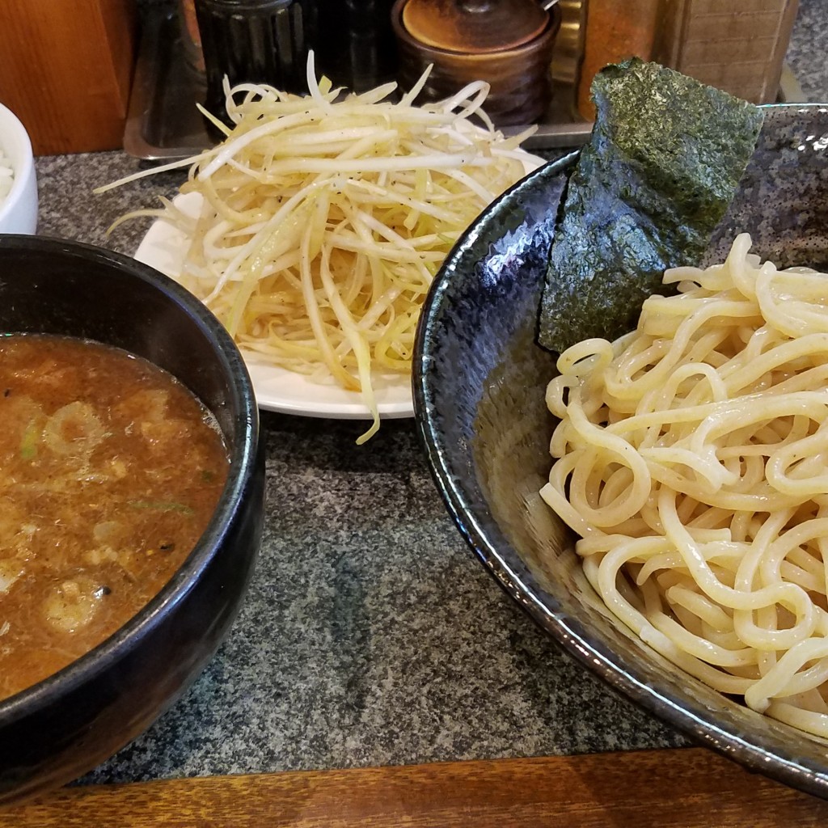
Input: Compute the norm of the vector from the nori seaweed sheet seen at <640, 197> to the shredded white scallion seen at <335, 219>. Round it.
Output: around 12 centimetres
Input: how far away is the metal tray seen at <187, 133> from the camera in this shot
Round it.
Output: around 53 centimetres
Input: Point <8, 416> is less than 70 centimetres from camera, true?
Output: yep
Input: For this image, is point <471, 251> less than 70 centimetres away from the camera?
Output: yep
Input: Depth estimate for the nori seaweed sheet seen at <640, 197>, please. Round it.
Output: around 37 centimetres
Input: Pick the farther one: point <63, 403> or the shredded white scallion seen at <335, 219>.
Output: the shredded white scallion seen at <335, 219>
